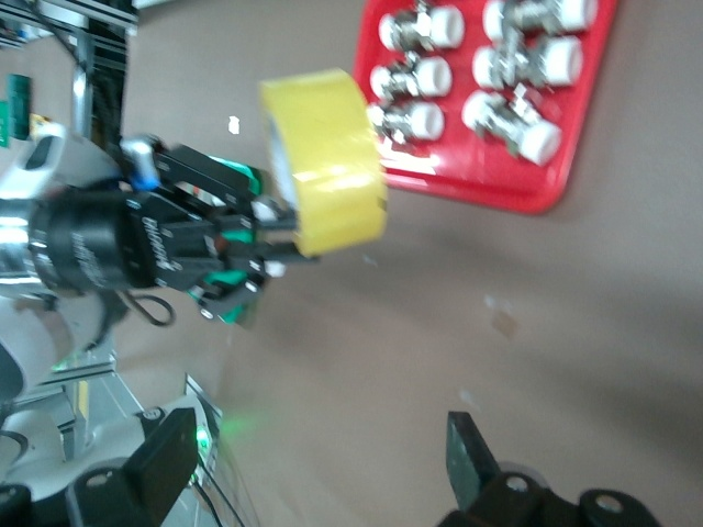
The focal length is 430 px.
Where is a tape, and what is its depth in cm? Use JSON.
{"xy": [325, 161], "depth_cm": 22.9}
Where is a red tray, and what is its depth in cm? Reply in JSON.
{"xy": [465, 167], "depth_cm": 52.7}
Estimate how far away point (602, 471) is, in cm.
43.9
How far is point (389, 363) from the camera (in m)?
0.64
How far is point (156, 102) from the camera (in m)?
1.19
